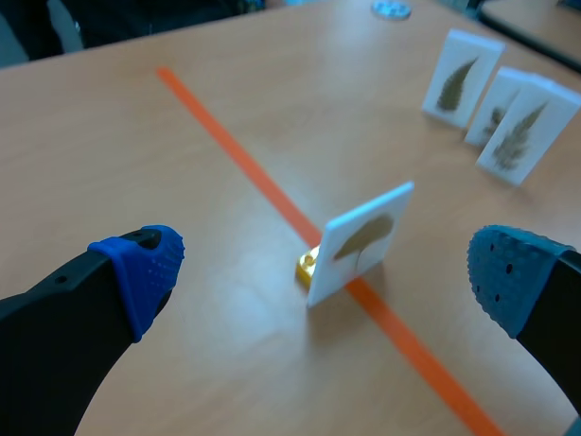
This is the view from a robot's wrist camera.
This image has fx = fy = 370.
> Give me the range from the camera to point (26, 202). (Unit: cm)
36.2 cm
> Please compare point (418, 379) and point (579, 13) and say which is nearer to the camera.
point (418, 379)
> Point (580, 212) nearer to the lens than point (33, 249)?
no
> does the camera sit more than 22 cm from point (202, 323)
yes
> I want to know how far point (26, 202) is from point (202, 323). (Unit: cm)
22.0 cm
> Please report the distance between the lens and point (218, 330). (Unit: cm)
29.7 cm
